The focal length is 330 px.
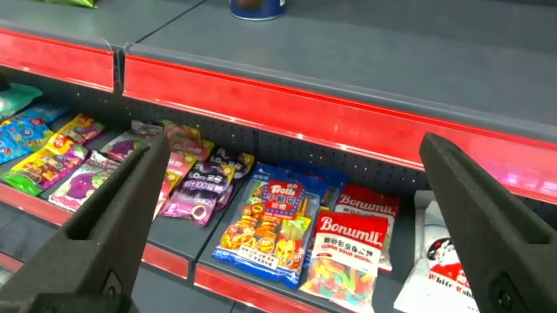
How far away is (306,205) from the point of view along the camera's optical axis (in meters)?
0.648

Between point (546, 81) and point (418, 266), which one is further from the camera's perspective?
point (418, 266)

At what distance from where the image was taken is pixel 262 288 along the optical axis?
0.560m

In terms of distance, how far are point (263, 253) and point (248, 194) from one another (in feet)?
0.451

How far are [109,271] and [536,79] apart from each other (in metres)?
0.340

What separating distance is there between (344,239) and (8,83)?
1090 millimetres

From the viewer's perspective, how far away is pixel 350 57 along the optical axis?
29.9 cm

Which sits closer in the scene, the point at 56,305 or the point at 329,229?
the point at 56,305

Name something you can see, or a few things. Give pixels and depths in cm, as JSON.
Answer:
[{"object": "candy bags", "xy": [273, 221], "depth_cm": 62.1}, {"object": "shelf", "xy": [369, 111], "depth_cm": 24.8}]

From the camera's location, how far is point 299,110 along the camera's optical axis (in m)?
0.265

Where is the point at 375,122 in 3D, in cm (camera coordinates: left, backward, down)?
(-7.3, -25.0, -2.6)

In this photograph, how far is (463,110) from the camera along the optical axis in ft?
0.779

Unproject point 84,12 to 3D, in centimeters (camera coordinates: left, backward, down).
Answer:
(23.3, -38.1, -17.3)

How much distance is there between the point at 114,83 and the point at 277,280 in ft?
1.345

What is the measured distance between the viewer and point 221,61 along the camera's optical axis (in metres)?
0.281

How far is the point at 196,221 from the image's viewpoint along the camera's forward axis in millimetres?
647

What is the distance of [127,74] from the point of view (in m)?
0.301
